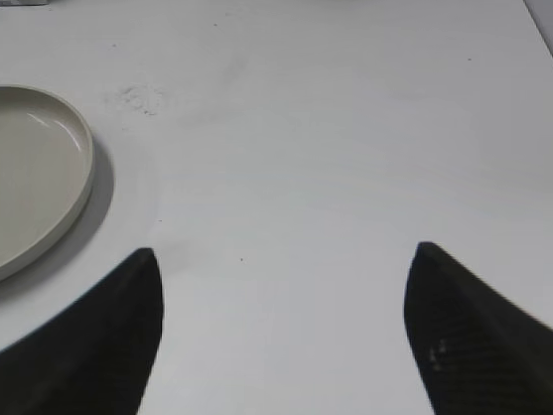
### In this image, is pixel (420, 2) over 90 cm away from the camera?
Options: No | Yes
No

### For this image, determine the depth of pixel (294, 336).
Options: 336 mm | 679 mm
336 mm

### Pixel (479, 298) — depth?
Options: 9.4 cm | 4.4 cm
9.4 cm

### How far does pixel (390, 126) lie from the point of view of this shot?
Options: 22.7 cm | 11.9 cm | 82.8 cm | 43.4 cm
43.4 cm

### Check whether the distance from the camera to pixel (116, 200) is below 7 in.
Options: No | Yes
No

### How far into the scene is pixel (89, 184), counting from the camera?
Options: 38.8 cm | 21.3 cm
38.8 cm

